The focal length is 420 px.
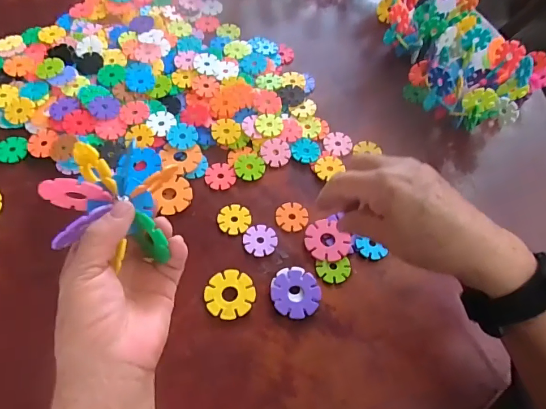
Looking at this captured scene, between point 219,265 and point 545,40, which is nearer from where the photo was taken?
point 219,265

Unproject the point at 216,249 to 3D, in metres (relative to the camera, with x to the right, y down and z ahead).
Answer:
(-0.052, 0.042, 0.388)

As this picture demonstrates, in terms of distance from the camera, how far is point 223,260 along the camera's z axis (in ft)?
1.254

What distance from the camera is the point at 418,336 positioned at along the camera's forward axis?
357 mm

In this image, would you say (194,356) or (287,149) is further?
(287,149)

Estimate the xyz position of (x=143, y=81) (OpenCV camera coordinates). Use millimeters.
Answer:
(-146, -140, 471)

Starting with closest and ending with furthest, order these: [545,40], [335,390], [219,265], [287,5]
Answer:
[335,390] → [219,265] → [287,5] → [545,40]

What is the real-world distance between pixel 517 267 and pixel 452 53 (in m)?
0.314

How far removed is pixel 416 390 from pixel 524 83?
1.066ft

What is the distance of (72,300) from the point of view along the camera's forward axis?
0.787 feet

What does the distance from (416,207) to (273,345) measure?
166 mm

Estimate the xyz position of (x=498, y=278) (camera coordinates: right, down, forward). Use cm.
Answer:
(13.6, 4.5, 25.2)

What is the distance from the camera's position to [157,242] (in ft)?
0.925

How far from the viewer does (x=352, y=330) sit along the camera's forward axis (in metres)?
0.354

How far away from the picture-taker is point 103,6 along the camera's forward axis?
528 millimetres

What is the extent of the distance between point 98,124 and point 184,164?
103 millimetres

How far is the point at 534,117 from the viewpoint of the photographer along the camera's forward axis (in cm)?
48.2

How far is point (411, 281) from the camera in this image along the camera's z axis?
15.03 inches

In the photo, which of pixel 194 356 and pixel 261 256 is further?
pixel 261 256

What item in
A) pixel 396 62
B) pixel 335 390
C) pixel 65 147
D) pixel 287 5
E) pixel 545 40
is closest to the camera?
pixel 335 390

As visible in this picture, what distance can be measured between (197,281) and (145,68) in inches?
10.43

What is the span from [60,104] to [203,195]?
7.47 inches

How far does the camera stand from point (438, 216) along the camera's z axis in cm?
26.6
